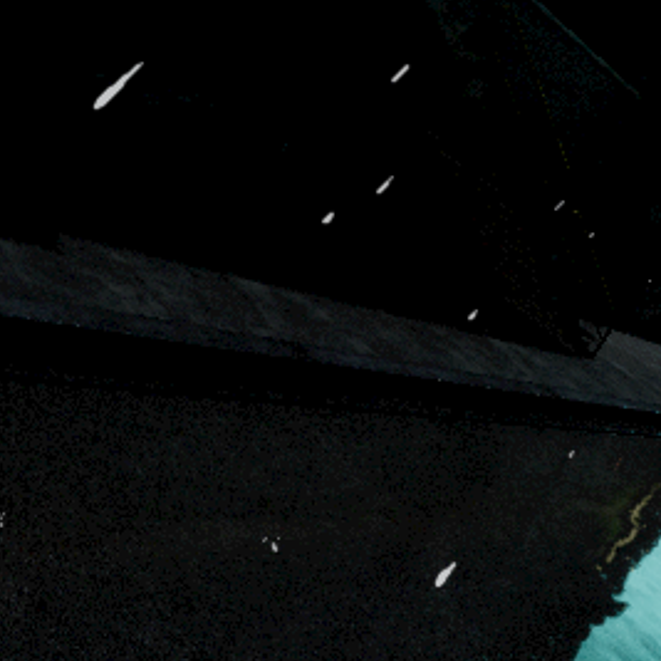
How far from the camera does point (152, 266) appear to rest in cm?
806

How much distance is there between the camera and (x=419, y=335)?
10.6 m

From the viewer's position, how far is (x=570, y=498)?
8.87 meters

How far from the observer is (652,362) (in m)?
18.8

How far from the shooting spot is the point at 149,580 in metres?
4.70

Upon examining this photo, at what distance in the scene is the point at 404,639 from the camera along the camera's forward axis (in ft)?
17.3

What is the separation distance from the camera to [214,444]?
20.6ft

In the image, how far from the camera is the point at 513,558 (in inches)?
274

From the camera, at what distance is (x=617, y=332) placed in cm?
2020
